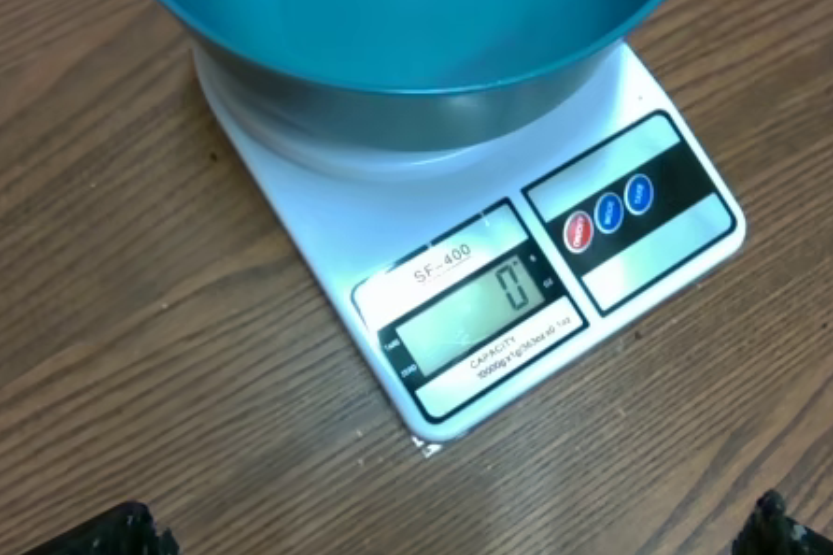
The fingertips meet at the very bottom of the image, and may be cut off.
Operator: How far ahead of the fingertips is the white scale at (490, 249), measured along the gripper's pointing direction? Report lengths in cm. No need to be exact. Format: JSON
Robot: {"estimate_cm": 14}
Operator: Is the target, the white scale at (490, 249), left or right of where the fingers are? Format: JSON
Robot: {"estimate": "right"}
